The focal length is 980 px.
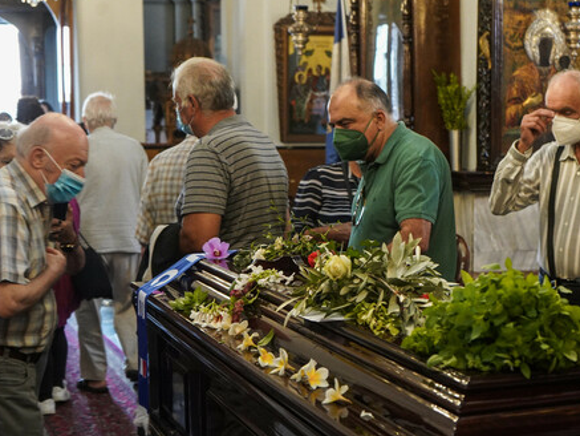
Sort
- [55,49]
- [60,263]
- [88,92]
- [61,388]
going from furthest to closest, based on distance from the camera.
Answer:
[55,49]
[88,92]
[61,388]
[60,263]

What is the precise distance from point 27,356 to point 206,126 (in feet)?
3.76

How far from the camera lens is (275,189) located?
3.75m

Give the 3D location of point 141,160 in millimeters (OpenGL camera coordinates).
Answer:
(-963, 374, -6427)

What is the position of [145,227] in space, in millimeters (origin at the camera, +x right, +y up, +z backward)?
(-767, -53, -5251)

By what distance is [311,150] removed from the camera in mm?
11976

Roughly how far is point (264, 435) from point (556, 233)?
1839 millimetres

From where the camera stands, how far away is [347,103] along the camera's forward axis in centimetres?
341

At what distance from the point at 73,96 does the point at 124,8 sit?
3.88 ft

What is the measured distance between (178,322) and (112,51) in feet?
29.8

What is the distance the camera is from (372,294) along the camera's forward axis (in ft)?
7.18

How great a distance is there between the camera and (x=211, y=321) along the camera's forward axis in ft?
8.85

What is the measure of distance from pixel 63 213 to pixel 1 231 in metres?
0.46

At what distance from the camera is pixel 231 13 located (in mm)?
12694

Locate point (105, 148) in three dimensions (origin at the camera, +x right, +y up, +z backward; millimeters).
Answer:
(-1160, 438, -6247)

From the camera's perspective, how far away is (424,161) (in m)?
3.27

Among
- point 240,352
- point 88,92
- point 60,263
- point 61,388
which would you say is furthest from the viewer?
point 88,92

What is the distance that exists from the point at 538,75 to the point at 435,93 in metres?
0.79

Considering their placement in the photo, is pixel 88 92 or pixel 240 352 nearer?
pixel 240 352

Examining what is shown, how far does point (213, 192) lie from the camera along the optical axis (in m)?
3.59

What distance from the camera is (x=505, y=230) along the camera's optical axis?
7517mm

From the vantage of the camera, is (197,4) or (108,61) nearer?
(108,61)

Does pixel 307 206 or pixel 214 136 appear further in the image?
pixel 307 206
